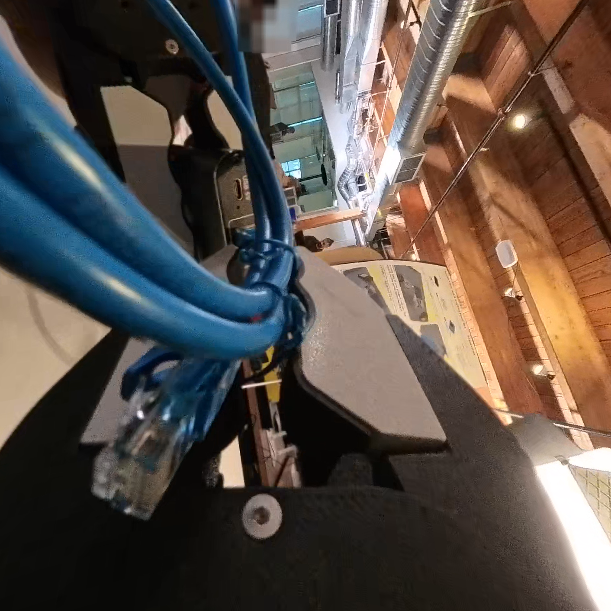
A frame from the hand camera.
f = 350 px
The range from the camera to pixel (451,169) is 499.4 centimetres.
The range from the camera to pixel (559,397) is 394.7 centimetres.
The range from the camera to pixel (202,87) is 16.8 centimetres.
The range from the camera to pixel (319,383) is 7.7 centimetres.
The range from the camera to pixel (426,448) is 6.8 centimetres.
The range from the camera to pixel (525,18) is 257.4 centimetres.
